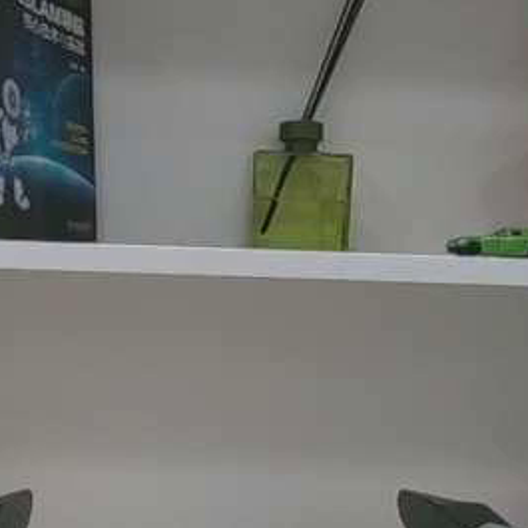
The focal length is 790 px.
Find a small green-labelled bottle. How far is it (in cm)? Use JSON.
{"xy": [299, 180], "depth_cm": 70.5}
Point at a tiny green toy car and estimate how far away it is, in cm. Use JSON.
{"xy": [507, 244], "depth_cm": 61.6}
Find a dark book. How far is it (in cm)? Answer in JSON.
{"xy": [20, 20], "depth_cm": 60.5}
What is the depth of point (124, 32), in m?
0.720
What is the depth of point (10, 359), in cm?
75.2
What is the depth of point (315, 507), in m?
0.776
